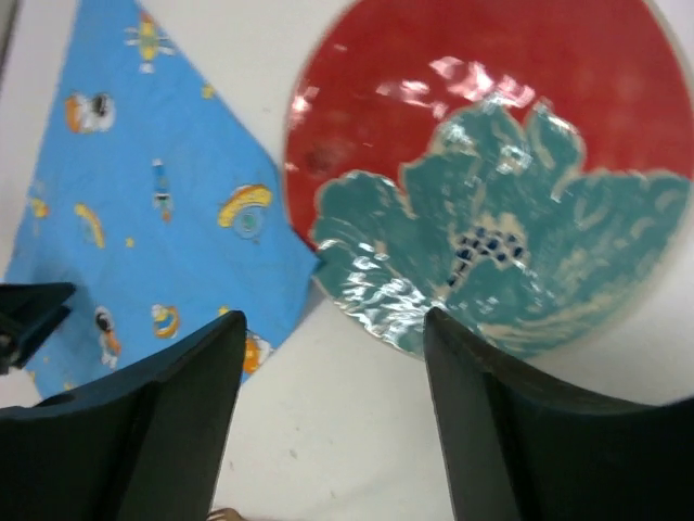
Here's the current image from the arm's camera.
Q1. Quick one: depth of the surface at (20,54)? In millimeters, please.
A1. 471 millimeters

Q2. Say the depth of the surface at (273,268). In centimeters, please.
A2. 33.1 centimeters

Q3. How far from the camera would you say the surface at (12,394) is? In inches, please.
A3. 26.0 inches

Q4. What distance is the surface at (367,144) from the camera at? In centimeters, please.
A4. 25.8 centimeters

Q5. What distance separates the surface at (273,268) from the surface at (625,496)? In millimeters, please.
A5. 299 millimeters

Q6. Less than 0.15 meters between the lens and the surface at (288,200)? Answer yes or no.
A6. no

